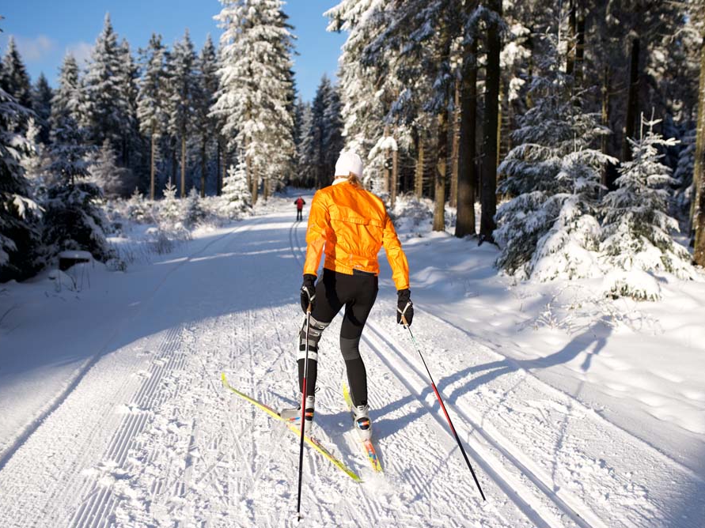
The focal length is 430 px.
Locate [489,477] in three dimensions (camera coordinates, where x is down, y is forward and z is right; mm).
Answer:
(1537, 3129, 982)

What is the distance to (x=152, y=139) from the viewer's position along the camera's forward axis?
1771 inches

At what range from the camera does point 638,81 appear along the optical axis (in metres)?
15.4

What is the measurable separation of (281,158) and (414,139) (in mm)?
23641

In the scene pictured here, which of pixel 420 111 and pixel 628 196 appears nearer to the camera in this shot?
pixel 628 196

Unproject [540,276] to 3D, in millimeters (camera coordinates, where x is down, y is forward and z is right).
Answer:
(260, 9260, 3993)

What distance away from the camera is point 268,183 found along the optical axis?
48.4m

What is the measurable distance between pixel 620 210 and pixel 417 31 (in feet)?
29.1

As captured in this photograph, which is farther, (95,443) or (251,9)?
(251,9)

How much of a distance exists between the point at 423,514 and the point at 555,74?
38.0ft

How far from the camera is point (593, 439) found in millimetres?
3685

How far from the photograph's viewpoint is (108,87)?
1730 inches

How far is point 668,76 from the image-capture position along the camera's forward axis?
2112 centimetres

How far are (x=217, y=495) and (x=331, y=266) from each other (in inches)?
69.3

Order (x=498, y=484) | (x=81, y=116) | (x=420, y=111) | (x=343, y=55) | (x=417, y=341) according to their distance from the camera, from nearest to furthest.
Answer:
(x=498, y=484) → (x=417, y=341) → (x=420, y=111) → (x=343, y=55) → (x=81, y=116)

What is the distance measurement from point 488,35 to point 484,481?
13210 millimetres

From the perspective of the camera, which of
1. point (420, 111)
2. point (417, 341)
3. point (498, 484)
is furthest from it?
point (420, 111)

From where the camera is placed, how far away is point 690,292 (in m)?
7.89

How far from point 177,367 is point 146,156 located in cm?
5942

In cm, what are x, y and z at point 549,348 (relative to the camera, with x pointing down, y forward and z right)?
(125, 644, 290)

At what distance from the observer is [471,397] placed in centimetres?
444

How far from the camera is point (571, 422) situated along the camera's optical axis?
3968mm

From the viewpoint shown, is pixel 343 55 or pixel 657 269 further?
pixel 343 55
